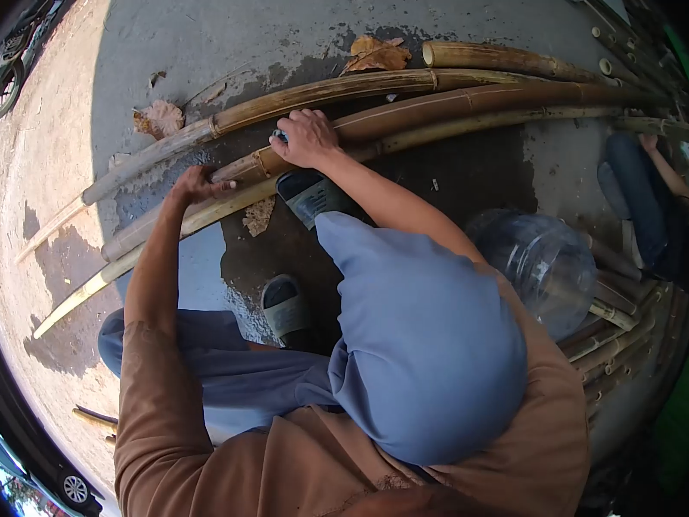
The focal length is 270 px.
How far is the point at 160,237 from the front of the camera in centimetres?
35.3

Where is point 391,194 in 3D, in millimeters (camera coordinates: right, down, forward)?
(69, -95, 382)

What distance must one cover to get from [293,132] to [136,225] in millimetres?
490

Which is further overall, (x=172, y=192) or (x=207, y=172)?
(x=207, y=172)

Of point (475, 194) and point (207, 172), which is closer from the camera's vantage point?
point (207, 172)

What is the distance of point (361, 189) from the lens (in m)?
0.41

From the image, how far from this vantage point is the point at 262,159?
1.639ft

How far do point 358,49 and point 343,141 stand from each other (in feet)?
1.04

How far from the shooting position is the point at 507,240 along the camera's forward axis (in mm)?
421

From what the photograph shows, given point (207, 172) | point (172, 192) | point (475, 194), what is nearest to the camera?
point (172, 192)

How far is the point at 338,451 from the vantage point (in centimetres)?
19.5

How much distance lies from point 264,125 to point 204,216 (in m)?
0.27

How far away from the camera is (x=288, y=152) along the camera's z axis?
455 millimetres

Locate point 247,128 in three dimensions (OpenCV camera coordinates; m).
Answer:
(-0.245, -0.332, 0.585)

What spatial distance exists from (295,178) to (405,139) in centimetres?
26.7

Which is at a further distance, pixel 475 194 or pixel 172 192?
pixel 475 194

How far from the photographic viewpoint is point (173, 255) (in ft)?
1.23

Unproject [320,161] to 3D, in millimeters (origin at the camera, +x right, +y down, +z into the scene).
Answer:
(-41, -170, 443)

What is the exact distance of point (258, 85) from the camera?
565 millimetres

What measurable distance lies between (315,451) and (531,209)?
86.2 cm

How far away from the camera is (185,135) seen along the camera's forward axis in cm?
51.6

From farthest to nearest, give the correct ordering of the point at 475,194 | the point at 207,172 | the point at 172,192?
1. the point at 475,194
2. the point at 207,172
3. the point at 172,192

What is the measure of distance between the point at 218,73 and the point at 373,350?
795 millimetres
